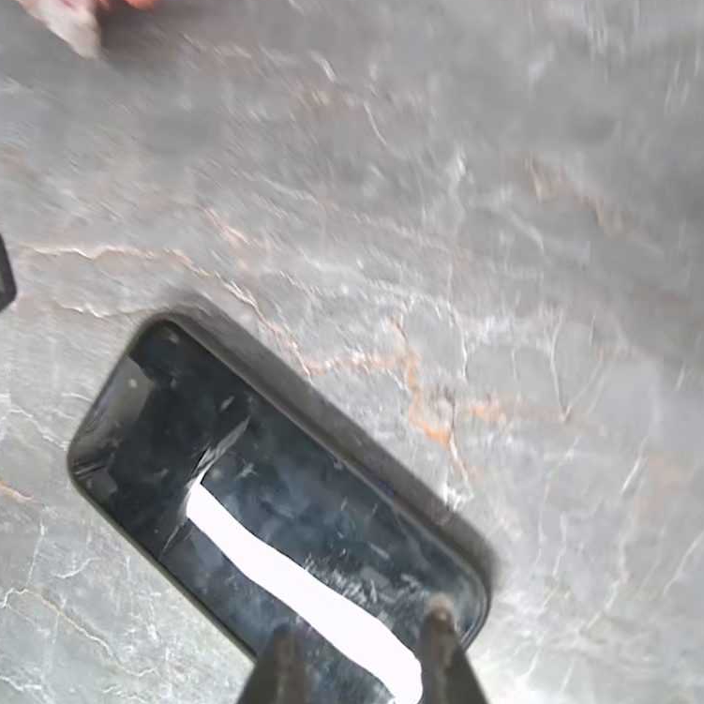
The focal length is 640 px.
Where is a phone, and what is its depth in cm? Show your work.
Location: (287, 540)
Edges: (200, 606), (345, 453)
Apparent size = √((345 − 200)² + (606 − 453)²) = 211 px
Real size ≈ 7.6 cm
Depth = focal length × real size / apparent size = 640 × 7.6 / 211 = 23.1 cm
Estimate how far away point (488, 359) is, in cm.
21.0
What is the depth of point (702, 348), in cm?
19.3
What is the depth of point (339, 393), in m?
0.223
